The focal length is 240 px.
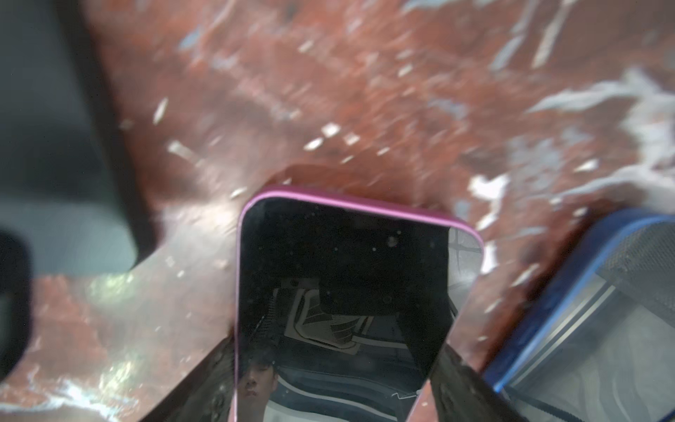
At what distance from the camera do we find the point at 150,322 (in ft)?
0.303

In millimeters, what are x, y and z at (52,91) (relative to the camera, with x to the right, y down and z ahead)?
(-67, -27, 57)

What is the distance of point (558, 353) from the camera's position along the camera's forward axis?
0.090 meters

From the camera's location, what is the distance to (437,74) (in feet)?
0.201

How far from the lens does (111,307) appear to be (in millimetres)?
90

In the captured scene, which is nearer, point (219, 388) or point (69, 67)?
point (69, 67)

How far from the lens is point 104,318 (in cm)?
9.2

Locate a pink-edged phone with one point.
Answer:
[340,263]

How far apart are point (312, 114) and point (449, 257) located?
0.188ft

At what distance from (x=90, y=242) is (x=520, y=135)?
0.129 metres

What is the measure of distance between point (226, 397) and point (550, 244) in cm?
12.1

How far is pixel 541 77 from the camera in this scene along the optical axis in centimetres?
6.1

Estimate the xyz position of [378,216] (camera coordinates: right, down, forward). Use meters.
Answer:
(0.014, 0.001, 0.069)

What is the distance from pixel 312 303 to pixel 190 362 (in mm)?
64

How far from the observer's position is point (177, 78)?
62 millimetres

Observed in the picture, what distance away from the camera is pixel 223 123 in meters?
0.066
